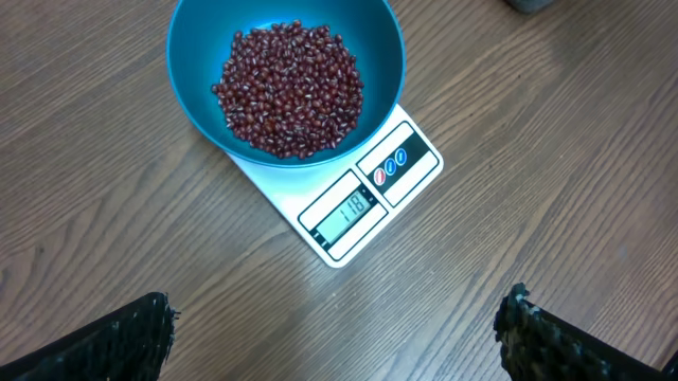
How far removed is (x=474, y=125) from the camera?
1.196 feet

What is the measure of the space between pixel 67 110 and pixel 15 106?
4.3 cm

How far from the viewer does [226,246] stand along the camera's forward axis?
31.3 cm

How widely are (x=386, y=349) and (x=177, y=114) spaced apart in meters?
0.30

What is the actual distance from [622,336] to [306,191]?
35.7cm

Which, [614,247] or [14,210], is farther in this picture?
[614,247]

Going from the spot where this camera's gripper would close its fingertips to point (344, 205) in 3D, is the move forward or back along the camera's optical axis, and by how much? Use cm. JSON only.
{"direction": "forward", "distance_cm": 21.9}

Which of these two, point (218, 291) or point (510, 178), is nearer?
point (218, 291)

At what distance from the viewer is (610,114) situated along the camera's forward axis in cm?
39.0

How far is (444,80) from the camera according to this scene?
368 mm

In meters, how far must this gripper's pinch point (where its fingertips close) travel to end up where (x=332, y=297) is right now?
0.23

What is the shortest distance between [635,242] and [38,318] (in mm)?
581

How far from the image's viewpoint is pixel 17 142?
0.996 ft

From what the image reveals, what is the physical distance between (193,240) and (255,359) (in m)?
0.12

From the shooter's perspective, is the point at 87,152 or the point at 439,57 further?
the point at 439,57

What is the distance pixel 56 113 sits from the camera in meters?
0.31

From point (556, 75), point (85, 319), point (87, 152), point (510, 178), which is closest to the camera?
point (85, 319)

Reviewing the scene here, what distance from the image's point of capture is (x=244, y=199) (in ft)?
1.05

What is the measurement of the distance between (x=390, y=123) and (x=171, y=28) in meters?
0.20

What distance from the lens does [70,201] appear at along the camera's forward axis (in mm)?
302

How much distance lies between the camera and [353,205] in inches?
12.44

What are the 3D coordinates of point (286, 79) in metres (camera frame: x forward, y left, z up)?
(0.287, 0.045, 0.093)

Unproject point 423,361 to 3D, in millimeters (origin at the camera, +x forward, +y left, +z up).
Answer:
(321, -77, -160)

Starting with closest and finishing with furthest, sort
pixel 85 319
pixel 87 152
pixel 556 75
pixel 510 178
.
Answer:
pixel 85 319 < pixel 87 152 < pixel 510 178 < pixel 556 75

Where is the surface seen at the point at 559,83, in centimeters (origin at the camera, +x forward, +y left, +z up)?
(38.7, -24.8, 12.3)

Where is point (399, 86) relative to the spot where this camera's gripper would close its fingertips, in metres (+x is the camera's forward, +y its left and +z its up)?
(0.153, -0.043, 0.110)

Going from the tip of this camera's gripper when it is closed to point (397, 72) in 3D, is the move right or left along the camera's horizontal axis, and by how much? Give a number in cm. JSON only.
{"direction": "right", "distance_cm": 4.3}
